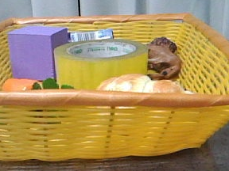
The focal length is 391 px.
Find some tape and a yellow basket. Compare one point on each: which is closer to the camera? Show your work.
Tape: pixel (100, 63), depth ≈ 41.4 cm
Yellow basket: pixel (68, 114), depth ≈ 26.4 cm
Compare the depths: 26.4 < 41.4
Closer: yellow basket
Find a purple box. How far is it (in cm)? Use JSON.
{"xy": [36, 48], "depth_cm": 49.4}
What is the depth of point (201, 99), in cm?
25.3
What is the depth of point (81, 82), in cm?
42.7
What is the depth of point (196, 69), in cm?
44.2
